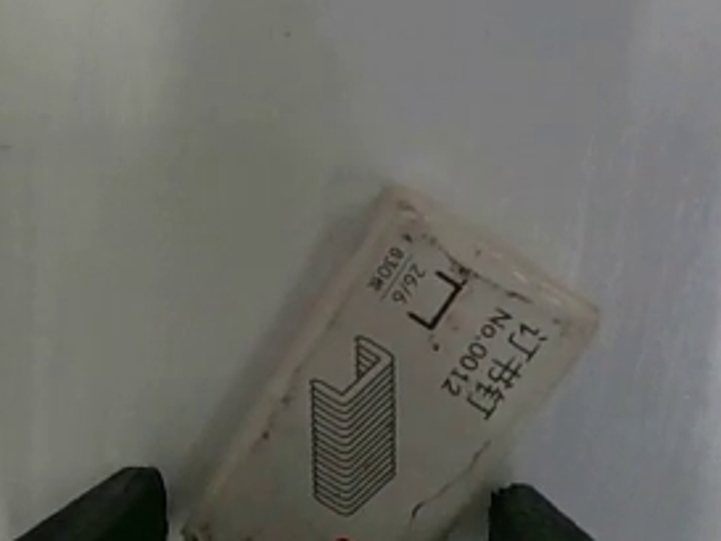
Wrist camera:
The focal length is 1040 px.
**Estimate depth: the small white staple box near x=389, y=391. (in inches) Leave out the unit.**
5.2

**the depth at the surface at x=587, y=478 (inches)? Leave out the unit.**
5.9

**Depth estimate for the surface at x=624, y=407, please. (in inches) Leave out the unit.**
5.8

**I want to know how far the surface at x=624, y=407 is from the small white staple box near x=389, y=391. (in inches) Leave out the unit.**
1.5

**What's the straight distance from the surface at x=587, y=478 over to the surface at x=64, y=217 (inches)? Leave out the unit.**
3.2

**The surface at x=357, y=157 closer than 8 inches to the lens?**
Yes.

